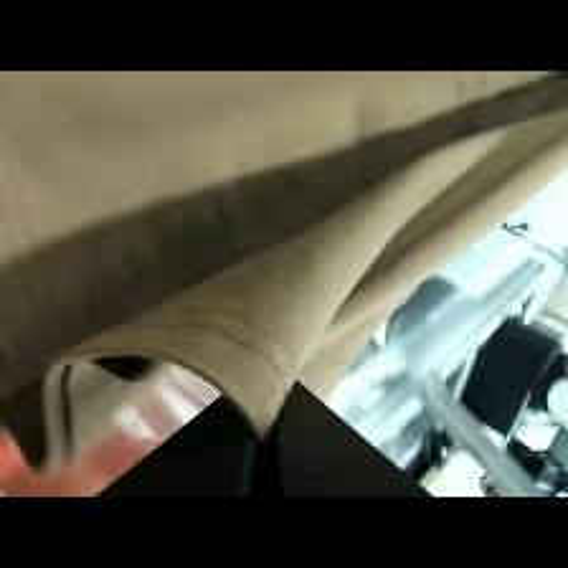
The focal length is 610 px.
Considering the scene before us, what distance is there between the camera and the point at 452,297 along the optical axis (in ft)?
2.00

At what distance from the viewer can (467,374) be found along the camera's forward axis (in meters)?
0.74

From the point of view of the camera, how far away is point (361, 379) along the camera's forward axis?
520 mm

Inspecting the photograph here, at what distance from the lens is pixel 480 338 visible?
0.70 meters

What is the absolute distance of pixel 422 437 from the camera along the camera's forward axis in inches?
29.42

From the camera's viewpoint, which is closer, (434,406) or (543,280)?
(434,406)

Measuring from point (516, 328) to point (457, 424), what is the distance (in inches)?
7.94

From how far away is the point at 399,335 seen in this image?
1.783ft

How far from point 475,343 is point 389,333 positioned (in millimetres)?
218

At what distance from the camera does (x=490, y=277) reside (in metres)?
0.68

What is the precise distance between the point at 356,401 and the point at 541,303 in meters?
0.59

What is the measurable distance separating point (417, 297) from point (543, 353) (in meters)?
0.26

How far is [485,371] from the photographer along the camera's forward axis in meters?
0.74

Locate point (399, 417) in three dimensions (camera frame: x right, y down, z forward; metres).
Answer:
(0.133, 0.123, 0.605)

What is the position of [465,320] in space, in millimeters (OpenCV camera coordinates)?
(225, 30, 682)

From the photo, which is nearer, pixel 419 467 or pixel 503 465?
pixel 503 465

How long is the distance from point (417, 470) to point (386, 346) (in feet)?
1.17

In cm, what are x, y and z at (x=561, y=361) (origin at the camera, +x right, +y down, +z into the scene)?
(34.4, 7.8, 70.6)

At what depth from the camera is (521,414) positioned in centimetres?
72.3

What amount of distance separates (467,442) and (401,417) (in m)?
0.07
